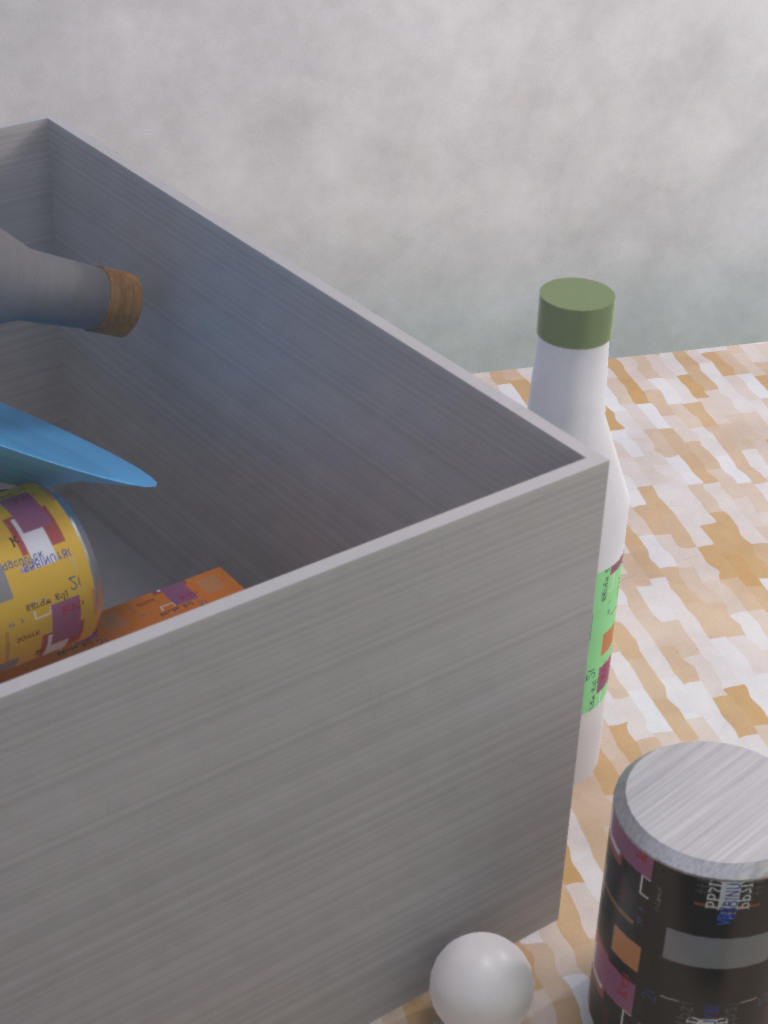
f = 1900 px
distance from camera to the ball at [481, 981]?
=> 70.4 cm, roughly.
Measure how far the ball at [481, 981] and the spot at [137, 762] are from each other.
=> About 18.9 cm.
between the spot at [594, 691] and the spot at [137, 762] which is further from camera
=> That would be the spot at [594, 691].
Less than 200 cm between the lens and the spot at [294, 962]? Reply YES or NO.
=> YES
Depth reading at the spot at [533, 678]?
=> Its depth is about 69.6 cm.
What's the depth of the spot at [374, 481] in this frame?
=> The spot at [374, 481] sits about 78.3 cm away.
